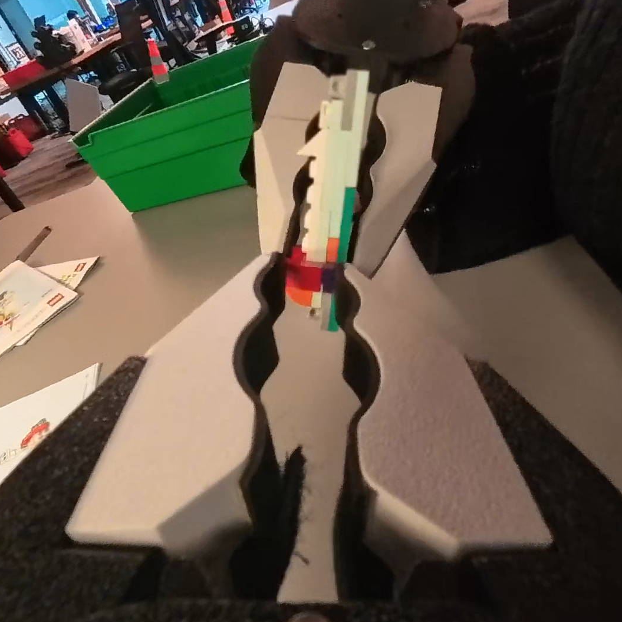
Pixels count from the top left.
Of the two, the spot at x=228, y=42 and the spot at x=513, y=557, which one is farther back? the spot at x=228, y=42
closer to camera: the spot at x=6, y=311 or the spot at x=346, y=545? the spot at x=346, y=545
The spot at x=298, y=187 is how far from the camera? 17.4 cm
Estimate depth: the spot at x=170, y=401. 8.4 cm
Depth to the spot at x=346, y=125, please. 14.1 cm
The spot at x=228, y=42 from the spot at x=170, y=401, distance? 259.1 cm
